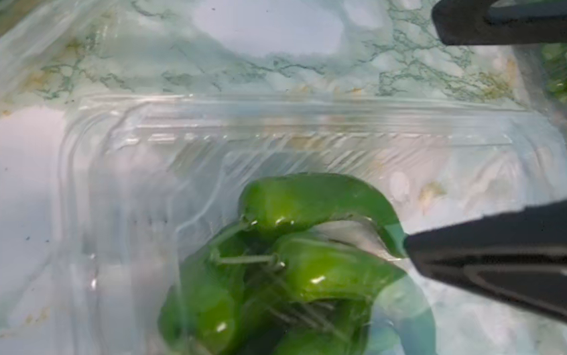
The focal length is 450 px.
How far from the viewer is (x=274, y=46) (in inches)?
8.81

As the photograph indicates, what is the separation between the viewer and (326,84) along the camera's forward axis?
0.236m

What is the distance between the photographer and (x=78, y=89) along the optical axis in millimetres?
161

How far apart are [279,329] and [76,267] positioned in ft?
0.232

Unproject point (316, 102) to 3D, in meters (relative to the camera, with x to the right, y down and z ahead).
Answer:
(0.013, -0.034, 0.229)

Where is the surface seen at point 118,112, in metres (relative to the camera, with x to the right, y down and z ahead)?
(-0.065, -0.024, 0.168)

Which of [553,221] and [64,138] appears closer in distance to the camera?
[553,221]

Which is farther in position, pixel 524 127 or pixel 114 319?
pixel 524 127

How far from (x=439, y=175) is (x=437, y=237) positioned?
0.496 ft

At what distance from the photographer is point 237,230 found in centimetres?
15.3

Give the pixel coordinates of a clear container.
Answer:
[307, 131]

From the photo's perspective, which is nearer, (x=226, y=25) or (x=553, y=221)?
(x=553, y=221)

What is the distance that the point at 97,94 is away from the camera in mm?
165

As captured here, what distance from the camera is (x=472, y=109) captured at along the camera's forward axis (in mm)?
295

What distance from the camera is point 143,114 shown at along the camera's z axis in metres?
0.174

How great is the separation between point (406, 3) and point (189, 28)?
5.72 inches

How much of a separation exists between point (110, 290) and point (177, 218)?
0.120 ft

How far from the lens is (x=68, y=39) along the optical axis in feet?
0.538
